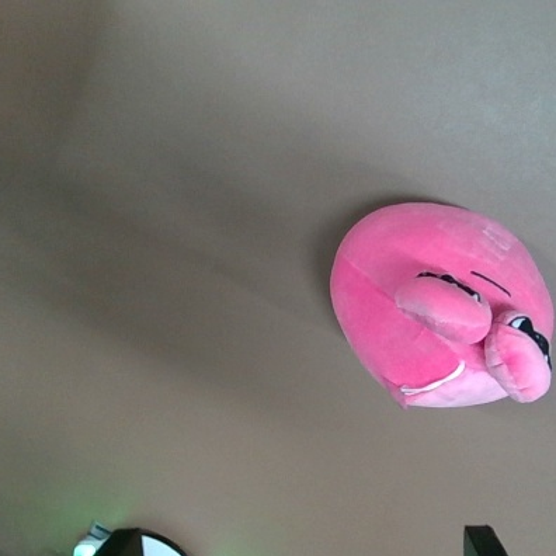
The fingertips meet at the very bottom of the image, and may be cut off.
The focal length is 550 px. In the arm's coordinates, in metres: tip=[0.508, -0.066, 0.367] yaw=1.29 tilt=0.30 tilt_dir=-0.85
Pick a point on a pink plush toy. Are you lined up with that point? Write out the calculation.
Pink plush toy: pixel (441, 301)
Where the gripper would land: (377, 299)
Offset right in the picture ≈ 0.043 m
Offset up in the picture ≈ 0.020 m
Picture right, in the arm's axes = (cos(yaw), sin(yaw)) = (cos(1.29), sin(1.29)) = (0.277, 0.961)
Picture up, in the arm's axes = (-sin(yaw), cos(yaw)) = (-0.961, 0.277)
Move = offset right × picture right + offset up × picture up = 0.043 × (0.277, 0.961) + 0.020 × (-0.961, 0.277) = (-0.007, 0.047) m
Goal = tip + move = (0.508, -0.066) + (-0.007, 0.047) = (0.501, -0.019) m
Distance to move = √((-0.007)² + 0.047²) = 0.048 m
Lined up (within 0.02 m)? 0.048 ≥ 0.02, so no
